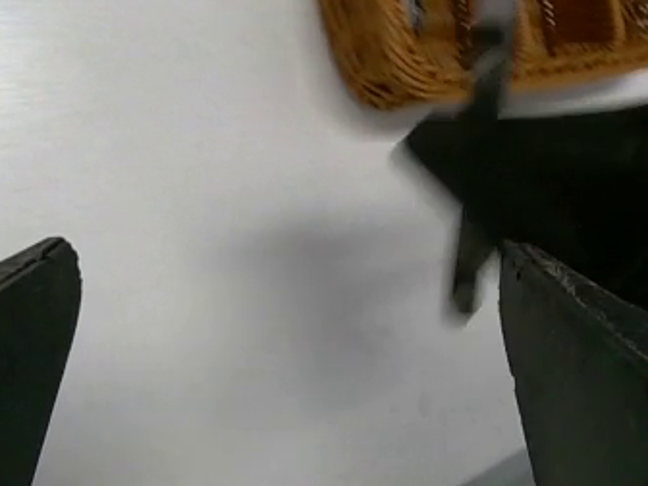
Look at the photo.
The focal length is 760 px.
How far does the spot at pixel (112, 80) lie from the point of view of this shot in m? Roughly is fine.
0.34
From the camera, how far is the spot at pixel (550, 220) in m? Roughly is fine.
0.22
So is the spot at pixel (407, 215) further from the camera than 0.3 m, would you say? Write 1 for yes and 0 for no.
1
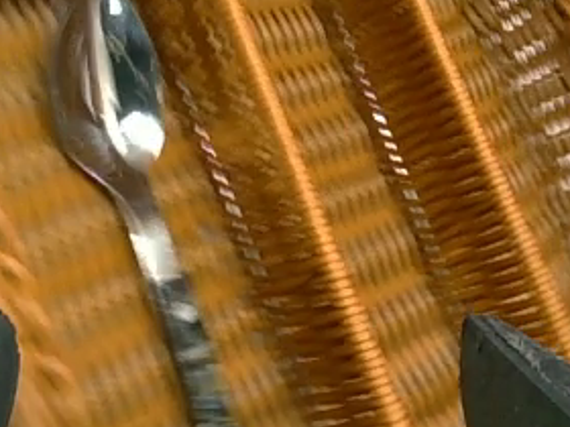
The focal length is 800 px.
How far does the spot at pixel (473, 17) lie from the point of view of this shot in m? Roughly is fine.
0.37
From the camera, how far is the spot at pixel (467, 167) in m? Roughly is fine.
0.31
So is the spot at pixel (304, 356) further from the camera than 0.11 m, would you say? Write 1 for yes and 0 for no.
1
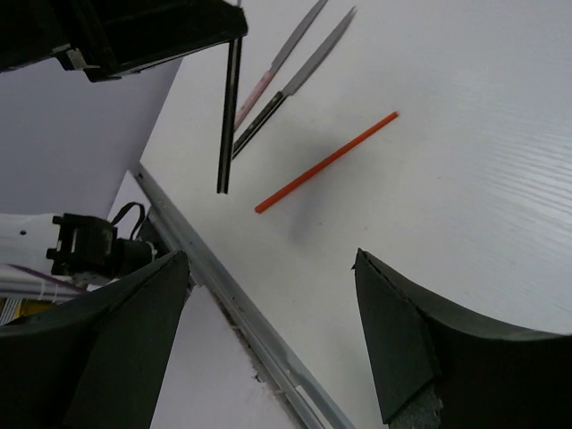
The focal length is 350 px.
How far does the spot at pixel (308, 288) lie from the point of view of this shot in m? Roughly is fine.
0.33
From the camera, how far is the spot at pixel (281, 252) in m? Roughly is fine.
0.37
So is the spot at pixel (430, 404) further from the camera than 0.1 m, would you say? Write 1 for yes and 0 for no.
0
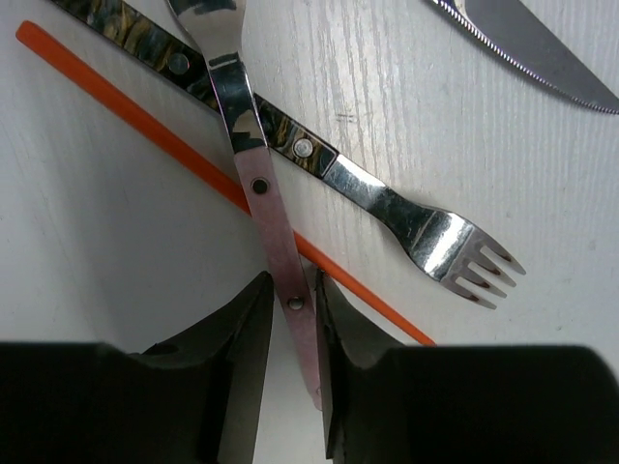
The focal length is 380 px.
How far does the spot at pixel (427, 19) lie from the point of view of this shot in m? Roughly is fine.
0.13
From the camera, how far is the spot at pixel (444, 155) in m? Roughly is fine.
0.14
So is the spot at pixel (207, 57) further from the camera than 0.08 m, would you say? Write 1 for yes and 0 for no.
1
